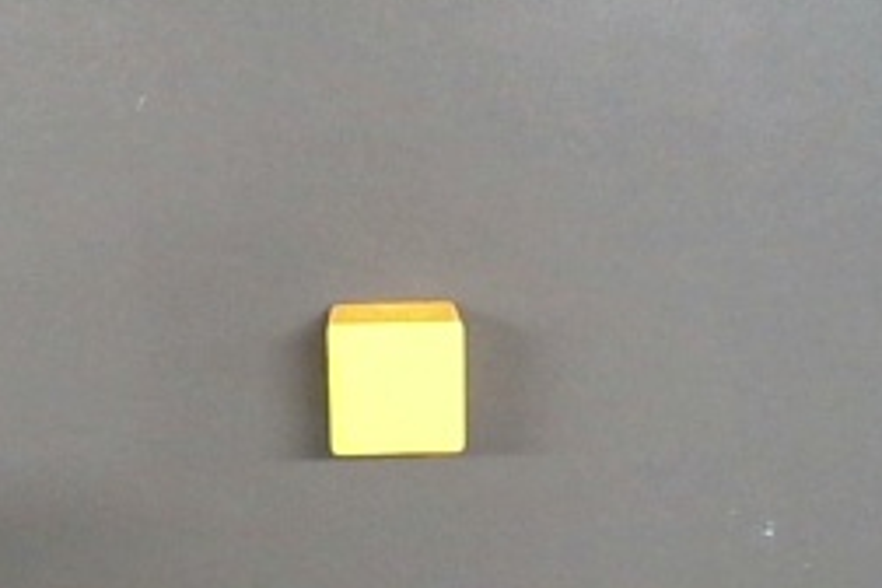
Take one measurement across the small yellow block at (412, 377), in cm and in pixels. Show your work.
Real size: about 4.9 cm
Endpoints: (331, 380), (464, 376)
Size in pixels = sqrt((464 - 331)^2 + (380 - 376)^2) = 133 px
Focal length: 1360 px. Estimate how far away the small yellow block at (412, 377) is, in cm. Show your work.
Depth = focal length * real size / size in pixels = 1360 * 4.9 / 133 = 50.1 cm
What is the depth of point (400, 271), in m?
0.55
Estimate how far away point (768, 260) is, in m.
0.54
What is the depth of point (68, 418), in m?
0.56
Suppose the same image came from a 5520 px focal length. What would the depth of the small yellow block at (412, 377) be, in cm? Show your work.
Depth = focal length * real size / size in pixels = 5520 * 4.9 / 133 = 203.4 cm
